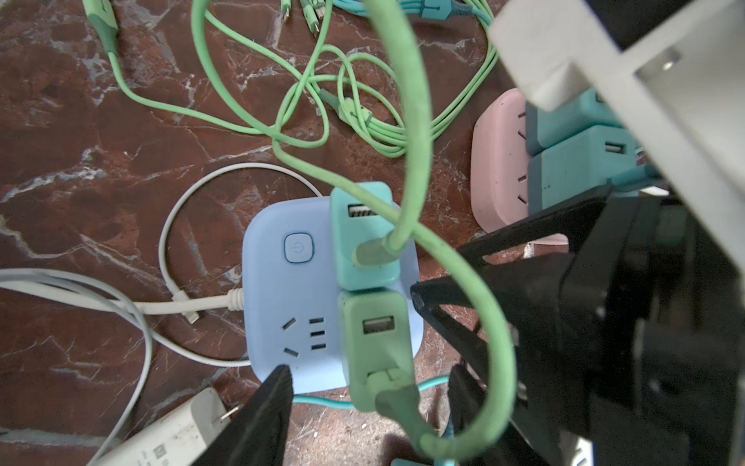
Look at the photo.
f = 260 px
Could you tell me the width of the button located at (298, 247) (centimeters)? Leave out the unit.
1.6
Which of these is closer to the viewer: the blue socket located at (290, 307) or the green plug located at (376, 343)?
green plug
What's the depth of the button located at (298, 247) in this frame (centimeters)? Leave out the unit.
14.3
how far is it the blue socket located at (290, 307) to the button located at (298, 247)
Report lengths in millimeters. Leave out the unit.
30
